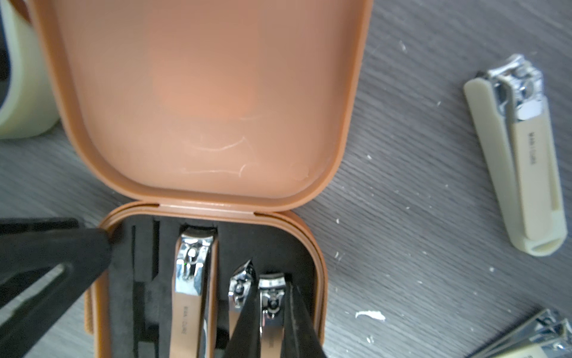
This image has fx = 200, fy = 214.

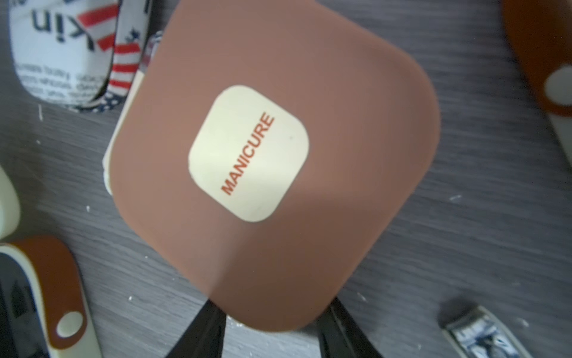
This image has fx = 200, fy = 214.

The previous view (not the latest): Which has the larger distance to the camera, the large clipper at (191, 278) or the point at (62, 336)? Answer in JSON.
{"result": "point at (62, 336)"}
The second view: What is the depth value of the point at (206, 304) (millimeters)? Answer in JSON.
{"result_mm": 79}
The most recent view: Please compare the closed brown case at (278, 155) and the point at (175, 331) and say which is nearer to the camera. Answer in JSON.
{"result": "closed brown case at (278, 155)"}
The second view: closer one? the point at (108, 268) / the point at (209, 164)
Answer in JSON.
{"result": "point at (209, 164)"}
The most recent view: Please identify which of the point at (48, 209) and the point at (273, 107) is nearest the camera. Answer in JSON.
{"result": "point at (273, 107)"}
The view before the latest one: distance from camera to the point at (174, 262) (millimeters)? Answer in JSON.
{"result_mm": 91}
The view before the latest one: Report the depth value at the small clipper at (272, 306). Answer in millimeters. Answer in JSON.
{"result_mm": 85}
